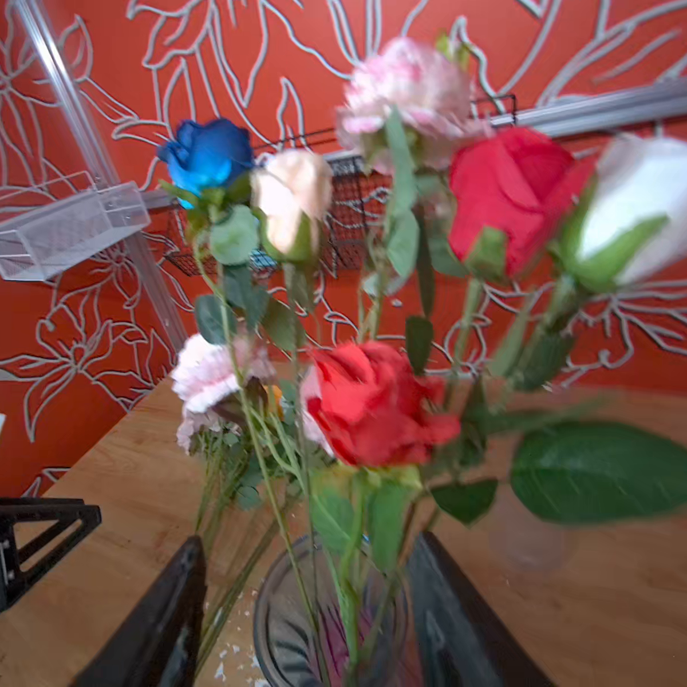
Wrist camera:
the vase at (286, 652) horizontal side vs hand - Left.
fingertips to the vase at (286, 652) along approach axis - 8 centimeters.
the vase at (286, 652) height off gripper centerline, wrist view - Down: 20 centimeters.
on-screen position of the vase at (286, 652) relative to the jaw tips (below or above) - Below.
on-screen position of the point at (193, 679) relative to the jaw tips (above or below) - Below.
